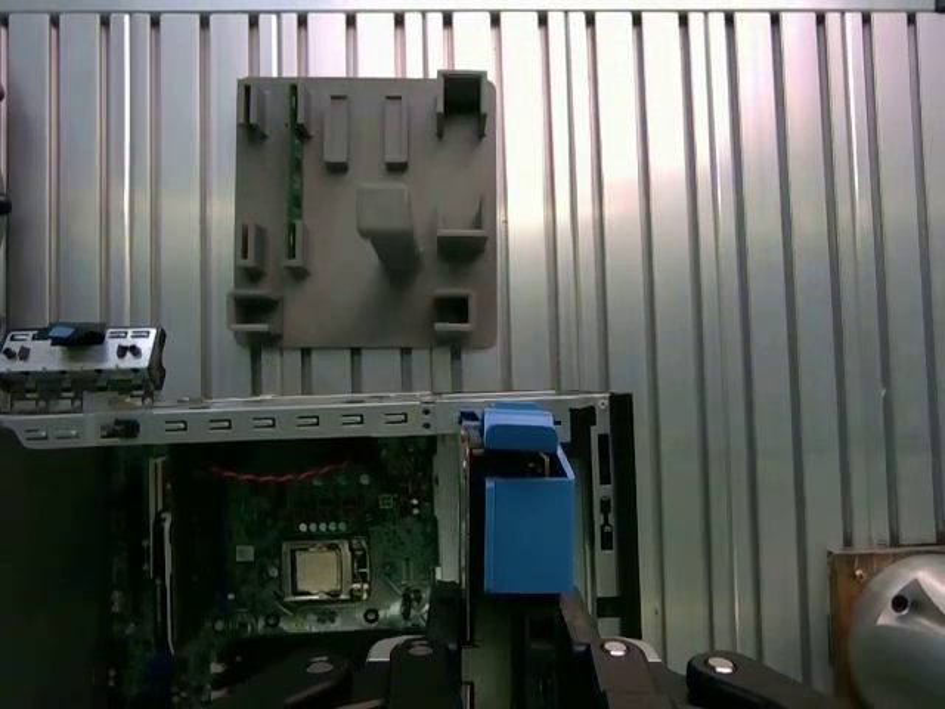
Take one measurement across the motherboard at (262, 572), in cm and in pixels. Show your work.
Real size ≈ 24.1 cm
Edges: (113, 576), (435, 568)
Apparent size = sqrt((435 - 113)^2 + (576 - 568)^2) = 322 px
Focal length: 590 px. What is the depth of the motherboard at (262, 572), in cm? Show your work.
Distance = focal length * real size / apparent size = 590 * 24.1 / 322 = 44.2 cm
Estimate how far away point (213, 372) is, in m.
0.459
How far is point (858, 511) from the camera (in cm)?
47.5
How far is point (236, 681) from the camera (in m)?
0.426
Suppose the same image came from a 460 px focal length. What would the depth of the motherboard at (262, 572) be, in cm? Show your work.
Distance = focal length * real size / apparent size = 460 * 24.1 / 322 = 34.4 cm
